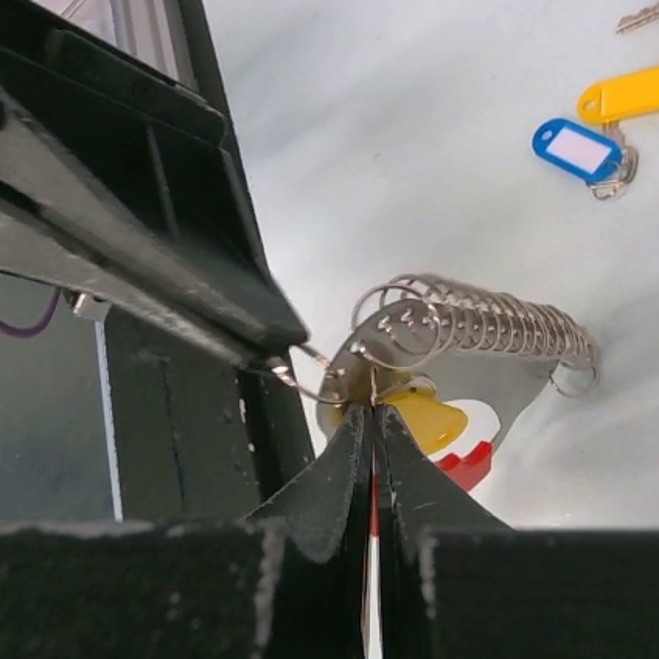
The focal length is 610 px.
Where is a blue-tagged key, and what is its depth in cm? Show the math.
Position in the image: (585, 154)
Opposite edges: (567, 170), (588, 130)
Apparent size = √((588 − 567)² + (170 − 130)²) = 45 px
Physical size ≈ 2.1 cm
Distance = focal length × physical size ÷ apparent size = 610 × 2.1 ÷ 45 = 28.5 cm
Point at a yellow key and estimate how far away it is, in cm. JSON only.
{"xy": [437, 423], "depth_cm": 17.3}
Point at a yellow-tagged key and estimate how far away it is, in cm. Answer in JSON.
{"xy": [644, 92], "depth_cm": 27.8}
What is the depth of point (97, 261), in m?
0.131
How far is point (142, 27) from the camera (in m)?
0.518
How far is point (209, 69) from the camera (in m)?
0.475
